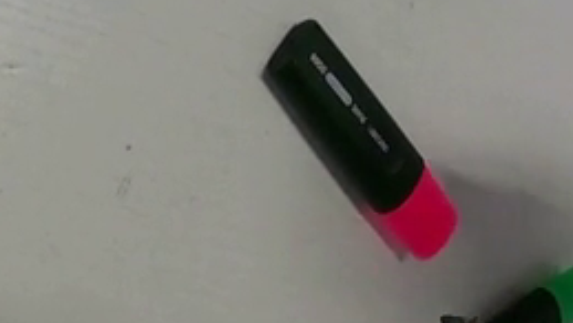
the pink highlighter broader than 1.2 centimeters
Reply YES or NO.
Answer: YES
